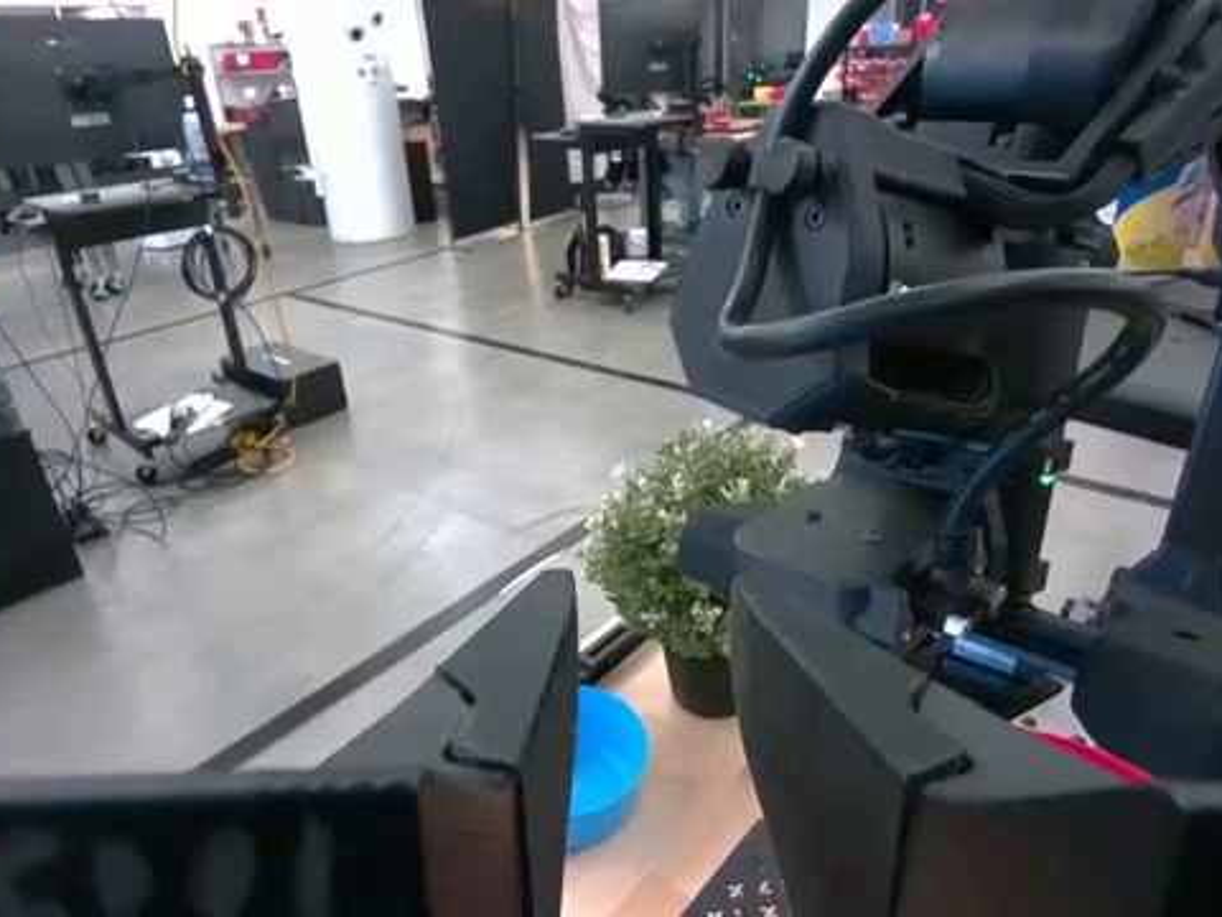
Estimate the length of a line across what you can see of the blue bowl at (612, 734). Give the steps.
Physical span ≈ 9.4 cm
Edge pixels: (605, 839), (616, 699)
Span in the image = √((616 - 605)² + (839 - 699)²) = 140 px
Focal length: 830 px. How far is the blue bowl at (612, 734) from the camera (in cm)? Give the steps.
Distance = focal length × physical span / span in the image = 830 × 9.4 / 140 = 55.7 cm
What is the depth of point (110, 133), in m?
2.689
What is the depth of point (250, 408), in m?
3.126
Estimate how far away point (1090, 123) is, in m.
0.216
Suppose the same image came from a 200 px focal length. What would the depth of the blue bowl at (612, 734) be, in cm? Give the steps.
Distance = focal length × physical span / span in the image = 200 × 9.4 / 140 = 13.4 cm
